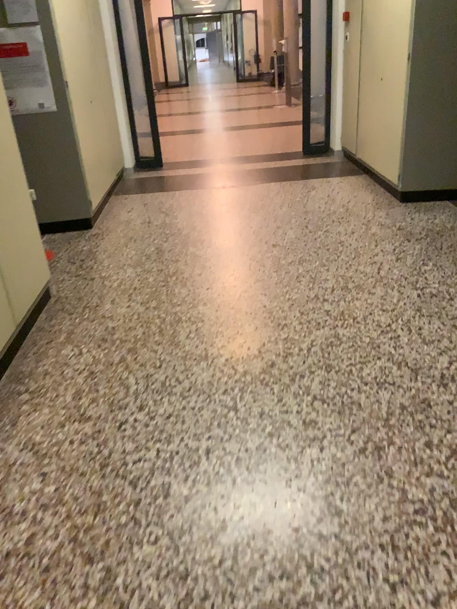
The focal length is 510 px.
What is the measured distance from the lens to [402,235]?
3.75m

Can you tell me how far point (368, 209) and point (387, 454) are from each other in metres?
2.95

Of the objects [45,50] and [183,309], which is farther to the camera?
[45,50]

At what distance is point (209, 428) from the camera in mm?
2014

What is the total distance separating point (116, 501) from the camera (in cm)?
171

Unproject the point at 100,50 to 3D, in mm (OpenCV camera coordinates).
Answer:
(-1241, -2415, 4930)

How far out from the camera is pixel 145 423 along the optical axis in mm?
2064

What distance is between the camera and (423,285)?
9.78 feet

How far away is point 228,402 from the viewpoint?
84.8 inches

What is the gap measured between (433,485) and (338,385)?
0.60 metres

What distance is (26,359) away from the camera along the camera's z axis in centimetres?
256

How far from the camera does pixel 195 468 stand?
1.82m

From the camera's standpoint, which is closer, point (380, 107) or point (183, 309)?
point (183, 309)

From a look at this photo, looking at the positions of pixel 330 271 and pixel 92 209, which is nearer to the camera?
pixel 330 271

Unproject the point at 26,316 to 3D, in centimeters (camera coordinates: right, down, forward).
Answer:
(-105, 10, 264)

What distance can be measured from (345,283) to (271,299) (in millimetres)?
489

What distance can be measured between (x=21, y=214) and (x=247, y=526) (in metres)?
1.96

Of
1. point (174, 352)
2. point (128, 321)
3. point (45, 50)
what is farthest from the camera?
point (45, 50)

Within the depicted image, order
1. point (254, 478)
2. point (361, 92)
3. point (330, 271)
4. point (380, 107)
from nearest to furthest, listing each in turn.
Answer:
1. point (254, 478)
2. point (330, 271)
3. point (380, 107)
4. point (361, 92)

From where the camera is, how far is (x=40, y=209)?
4.15 m

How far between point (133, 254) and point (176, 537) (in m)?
2.53

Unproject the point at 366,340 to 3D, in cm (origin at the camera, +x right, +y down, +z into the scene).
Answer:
(69, 21, 250)

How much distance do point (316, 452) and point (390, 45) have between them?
356cm
